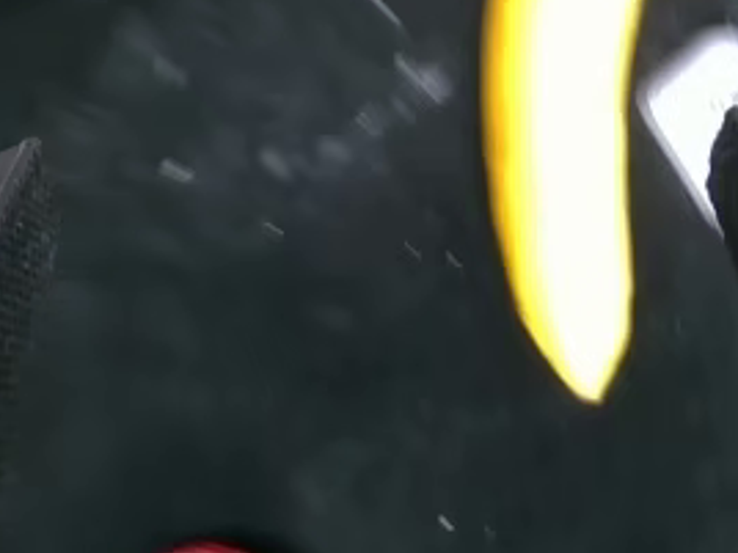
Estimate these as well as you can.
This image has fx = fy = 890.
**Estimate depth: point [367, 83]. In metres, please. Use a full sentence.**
The distance from the camera to point [367, 83] is 0.251 m.

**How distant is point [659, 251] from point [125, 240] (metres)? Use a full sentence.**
The actual distance between point [125, 240] and point [659, 251] is close to 0.170 m.

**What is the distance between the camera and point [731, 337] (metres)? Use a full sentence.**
Relative to the camera, point [731, 337] sits at a depth of 0.314 m.

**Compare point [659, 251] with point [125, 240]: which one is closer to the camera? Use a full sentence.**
Between point [659, 251] and point [125, 240], the lens is nearest to point [125, 240].

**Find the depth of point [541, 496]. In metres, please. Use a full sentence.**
The range from the camera to point [541, 496] is 0.307 m.

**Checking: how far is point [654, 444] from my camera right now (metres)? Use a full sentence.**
Point [654, 444] is at a depth of 0.317 m.

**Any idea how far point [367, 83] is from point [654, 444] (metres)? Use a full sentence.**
The 3D distance between point [367, 83] and point [654, 444] comes to 0.162 m.

